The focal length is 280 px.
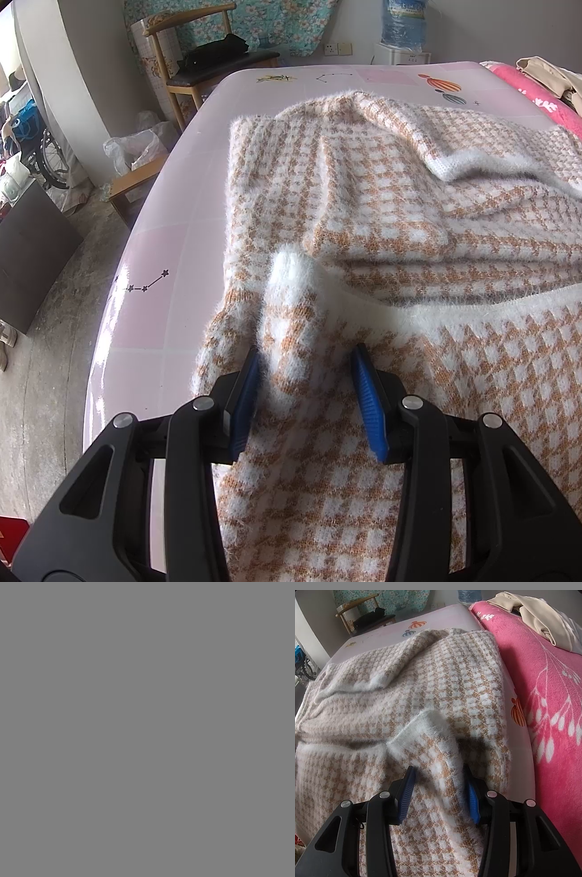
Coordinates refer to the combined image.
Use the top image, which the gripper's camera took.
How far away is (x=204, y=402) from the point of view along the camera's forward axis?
7.9 centimetres

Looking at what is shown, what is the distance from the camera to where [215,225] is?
18.9 cm

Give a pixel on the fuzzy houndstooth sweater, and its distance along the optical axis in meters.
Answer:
(463, 233), 0.113 meters

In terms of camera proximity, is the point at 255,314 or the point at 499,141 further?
the point at 499,141

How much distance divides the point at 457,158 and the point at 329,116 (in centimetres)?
12.9

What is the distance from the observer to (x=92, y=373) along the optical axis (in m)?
0.149

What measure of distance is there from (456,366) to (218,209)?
185mm

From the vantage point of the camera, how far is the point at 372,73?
0.355 metres

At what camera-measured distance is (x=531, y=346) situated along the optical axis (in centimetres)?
9.0

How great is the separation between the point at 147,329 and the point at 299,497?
0.424 feet

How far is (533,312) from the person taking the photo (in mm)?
95

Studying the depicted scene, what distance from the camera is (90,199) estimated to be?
3.798ft

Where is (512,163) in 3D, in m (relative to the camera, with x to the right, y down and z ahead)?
(0.155, -0.090, 0.130)

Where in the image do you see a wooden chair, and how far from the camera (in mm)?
[205, 76], 717 mm

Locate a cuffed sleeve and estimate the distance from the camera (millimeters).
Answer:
(508, 170), 130 millimeters

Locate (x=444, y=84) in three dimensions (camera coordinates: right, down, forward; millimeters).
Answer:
(259, -360, 321)

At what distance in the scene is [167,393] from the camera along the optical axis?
13.5 centimetres

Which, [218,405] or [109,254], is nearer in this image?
[218,405]

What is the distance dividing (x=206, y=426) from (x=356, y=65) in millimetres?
588

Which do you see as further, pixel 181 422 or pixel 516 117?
pixel 516 117

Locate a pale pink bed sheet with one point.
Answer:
[158,250]
